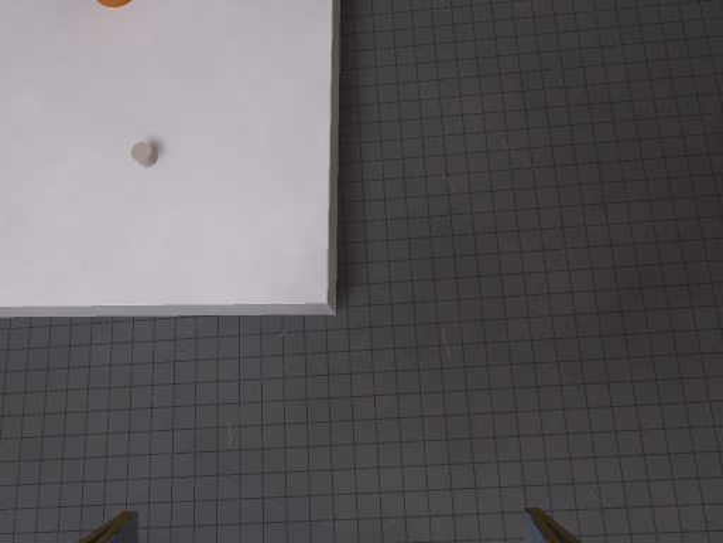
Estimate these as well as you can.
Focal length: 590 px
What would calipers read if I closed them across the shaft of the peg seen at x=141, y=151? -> roughly 0.009 m
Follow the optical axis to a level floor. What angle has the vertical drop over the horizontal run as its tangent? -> roughly 76°
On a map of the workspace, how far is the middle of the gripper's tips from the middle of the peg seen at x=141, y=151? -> roughly 0.163 m
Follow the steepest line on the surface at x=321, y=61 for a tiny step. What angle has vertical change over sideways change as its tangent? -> roughly 0°
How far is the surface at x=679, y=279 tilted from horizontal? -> roughly 0°
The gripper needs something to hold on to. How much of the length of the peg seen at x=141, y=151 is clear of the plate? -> roughly 0.006 m
